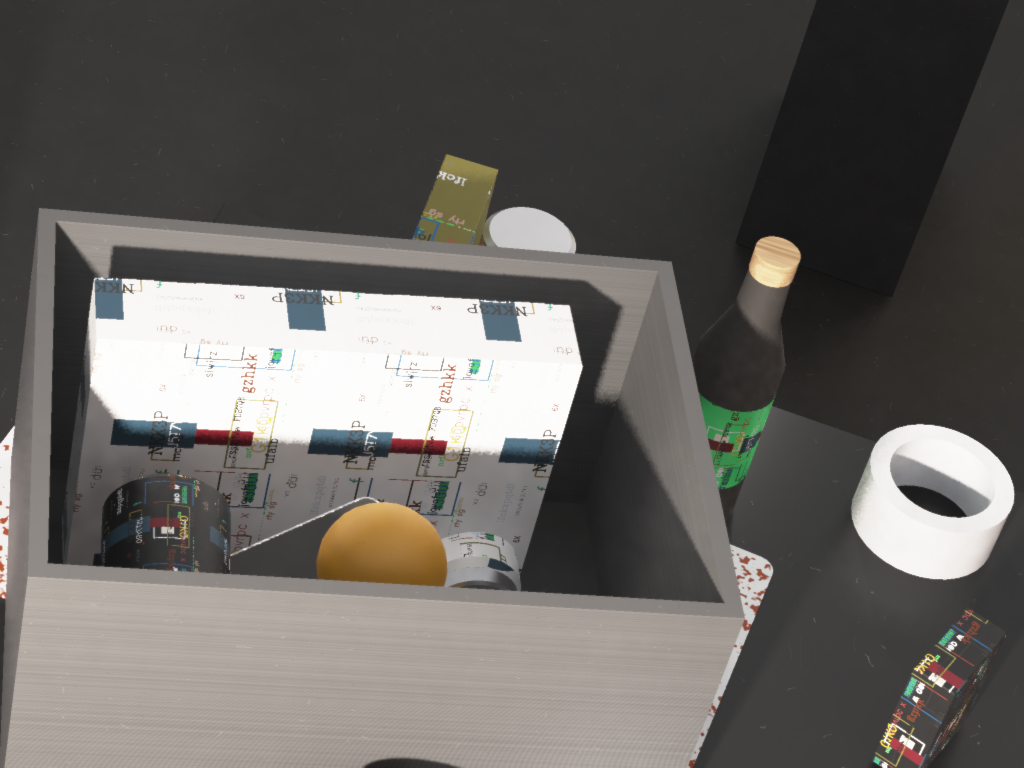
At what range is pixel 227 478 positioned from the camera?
5.739ft

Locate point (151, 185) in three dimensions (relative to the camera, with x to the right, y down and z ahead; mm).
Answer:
(-426, -235, 3346)

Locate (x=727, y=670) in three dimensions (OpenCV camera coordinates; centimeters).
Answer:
(14.2, 18.9, 186.5)

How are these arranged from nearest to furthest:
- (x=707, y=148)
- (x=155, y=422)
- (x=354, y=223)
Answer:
(x=155, y=422)
(x=354, y=223)
(x=707, y=148)

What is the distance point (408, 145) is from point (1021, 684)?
172.6 cm

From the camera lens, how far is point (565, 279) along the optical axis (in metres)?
1.80

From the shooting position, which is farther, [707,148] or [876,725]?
[707,148]

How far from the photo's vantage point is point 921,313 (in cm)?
346.0

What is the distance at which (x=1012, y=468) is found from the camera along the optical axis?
10.796 feet

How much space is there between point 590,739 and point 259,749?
193 millimetres

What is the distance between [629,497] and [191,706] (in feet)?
1.18

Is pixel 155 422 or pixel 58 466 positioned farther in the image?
pixel 58 466

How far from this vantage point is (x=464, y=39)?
3.67 metres

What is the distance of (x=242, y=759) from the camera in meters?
1.64

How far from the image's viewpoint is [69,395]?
1.82 meters

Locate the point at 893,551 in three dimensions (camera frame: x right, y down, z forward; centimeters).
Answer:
(26.4, 11.6, 196.2)

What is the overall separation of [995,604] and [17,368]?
1433 millimetres

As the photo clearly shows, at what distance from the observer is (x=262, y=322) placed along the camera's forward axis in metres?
1.69

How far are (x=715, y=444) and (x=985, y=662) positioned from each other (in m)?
0.24

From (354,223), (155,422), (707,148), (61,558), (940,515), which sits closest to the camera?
(155,422)

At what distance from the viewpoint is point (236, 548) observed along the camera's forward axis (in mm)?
1796

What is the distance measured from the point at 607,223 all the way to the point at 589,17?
16.51 inches

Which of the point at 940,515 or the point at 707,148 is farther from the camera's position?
the point at 707,148
